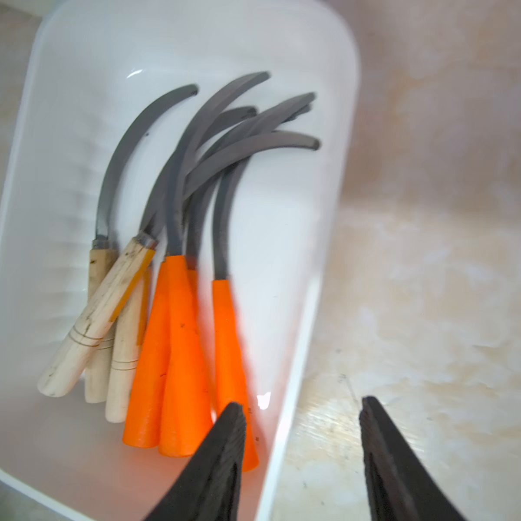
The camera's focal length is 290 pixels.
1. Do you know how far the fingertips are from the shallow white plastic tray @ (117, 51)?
0.300 metres.
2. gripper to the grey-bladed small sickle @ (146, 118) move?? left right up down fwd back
Left: 0.148 metres; up: 0.070 metres; forward: 0.230 metres.
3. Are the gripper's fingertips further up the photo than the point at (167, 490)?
Yes.
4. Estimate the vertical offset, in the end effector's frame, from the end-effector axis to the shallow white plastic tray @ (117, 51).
Up: 0.119 metres.
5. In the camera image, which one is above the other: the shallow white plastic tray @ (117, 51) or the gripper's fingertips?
The shallow white plastic tray @ (117, 51).
